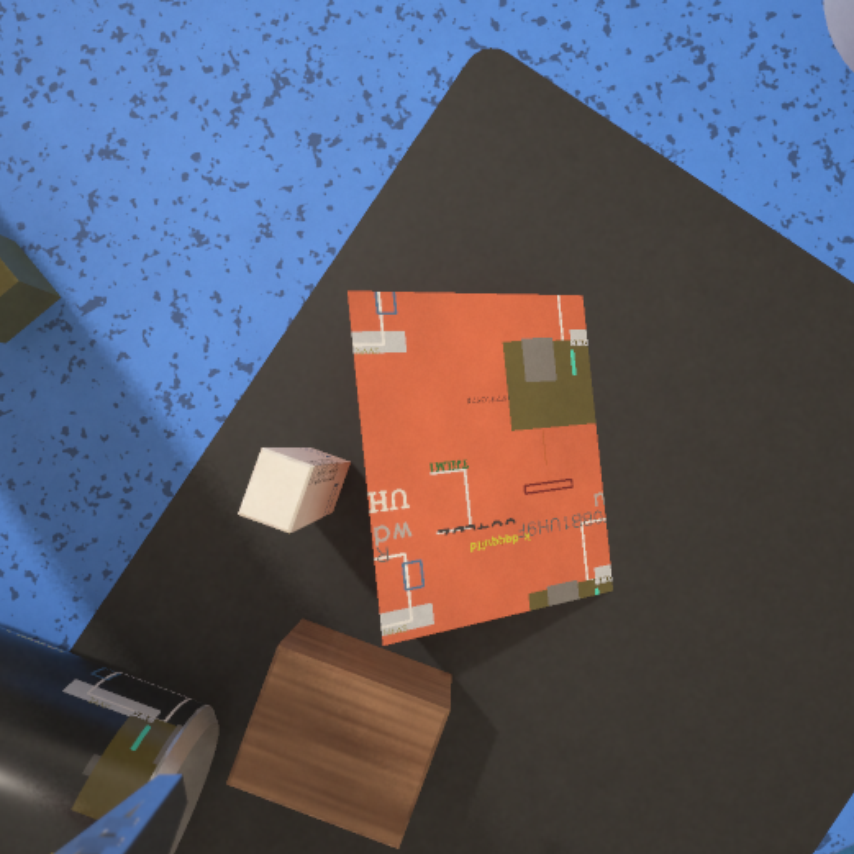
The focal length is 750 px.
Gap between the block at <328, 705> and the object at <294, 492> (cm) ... 4
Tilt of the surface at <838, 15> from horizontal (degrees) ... 90
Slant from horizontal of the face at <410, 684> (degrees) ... 90
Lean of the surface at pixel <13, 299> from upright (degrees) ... 0
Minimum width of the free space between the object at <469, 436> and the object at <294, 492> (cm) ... 1
